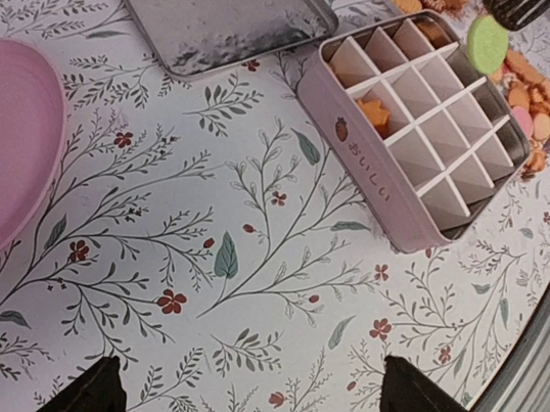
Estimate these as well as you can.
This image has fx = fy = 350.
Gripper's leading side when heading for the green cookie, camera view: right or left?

right

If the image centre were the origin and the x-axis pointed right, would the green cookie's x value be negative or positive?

positive

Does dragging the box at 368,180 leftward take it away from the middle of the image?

no

